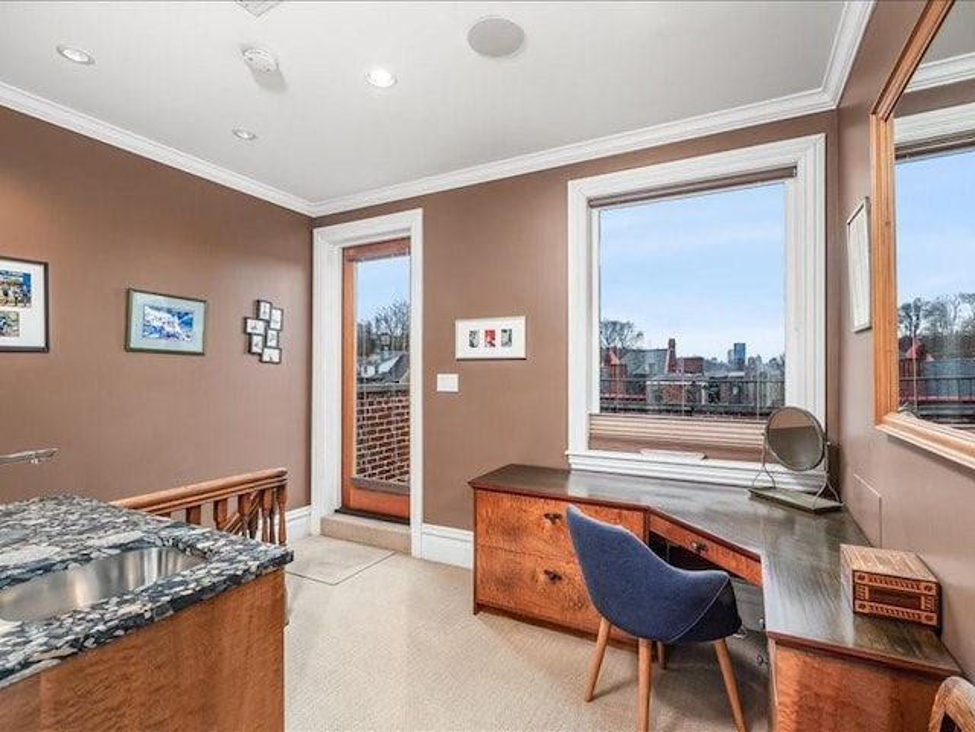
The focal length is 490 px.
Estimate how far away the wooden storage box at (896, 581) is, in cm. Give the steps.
Edges: (840, 573), (941, 592)
True span ≈ 24.4 cm
Apparent span = √((941 - 840)² + (592 - 573)²) = 103 px
Depth = focal length × true span / apparent span = 490 × 24.4 / 103 = 116.1 cm
